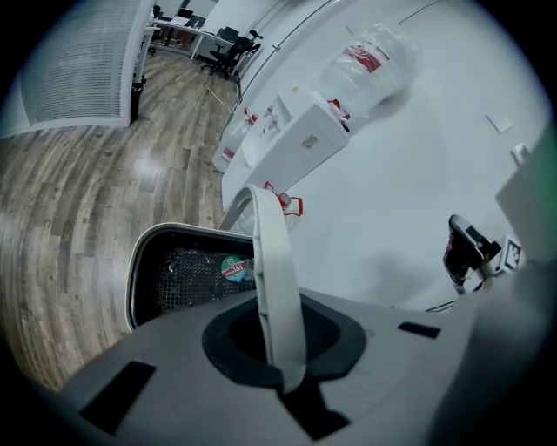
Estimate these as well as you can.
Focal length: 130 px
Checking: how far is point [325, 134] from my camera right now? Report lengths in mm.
456 mm from the camera.
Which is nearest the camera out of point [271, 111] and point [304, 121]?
That would be point [304, 121].
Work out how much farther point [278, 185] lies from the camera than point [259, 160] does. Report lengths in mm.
213 mm, approximately.
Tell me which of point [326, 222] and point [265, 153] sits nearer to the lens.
It looks like point [265, 153] is nearer.
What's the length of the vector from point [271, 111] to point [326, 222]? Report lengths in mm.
Approximately 566 mm.
